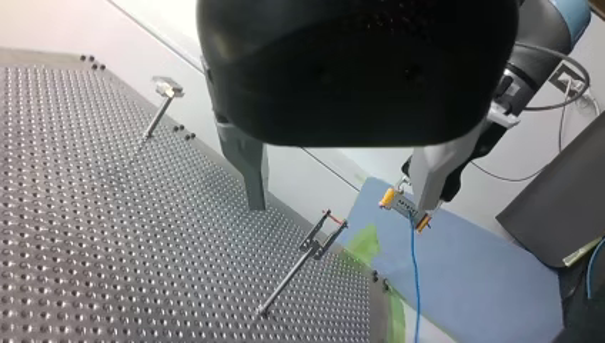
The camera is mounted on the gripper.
- Where along the depth axis is pixel column 177, row 152, counting from the camera (centimetres)?
- 82.1 cm
- What's the range from the camera to pixel column 30, row 286 (centimetres)?
- 38.5 cm
- distance from camera to pixel column 63, row 209 (centimetres)?
- 49.8 cm
- Tell me the distance from the viewpoint to pixel column 417, row 300. I need it in centimetres.
- 105.7 cm
- please estimate depth for pixel column 550, row 227
I need it in centimetres.
- 135.3 cm
- Let me know the depth of pixel column 113, row 25. I need it in centimetres.
- 138.9 cm
- Where along the depth axis is pixel column 532, row 183, counting from the camera (centimetres)?
- 144.1 cm
